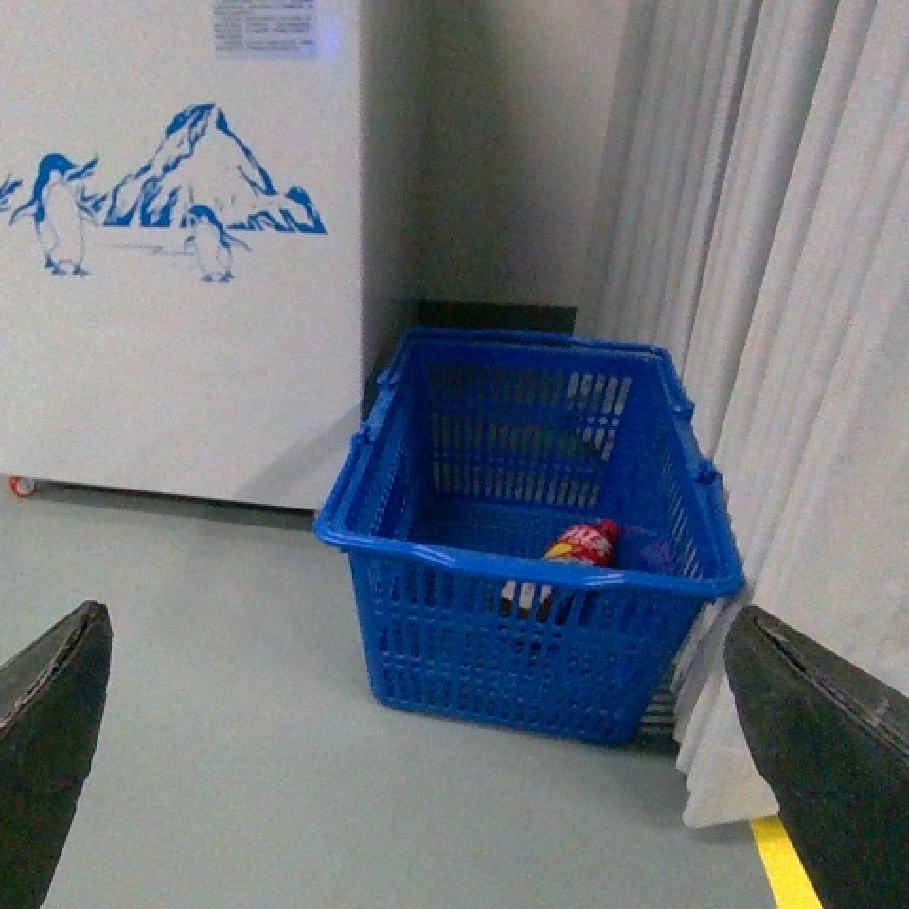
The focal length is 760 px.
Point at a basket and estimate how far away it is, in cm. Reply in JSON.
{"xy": [499, 440], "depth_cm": 99.8}
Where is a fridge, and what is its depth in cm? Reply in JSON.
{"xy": [163, 190], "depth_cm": 75.3}
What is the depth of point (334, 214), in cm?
73.2
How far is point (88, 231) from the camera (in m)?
0.79
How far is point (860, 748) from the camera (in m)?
0.08
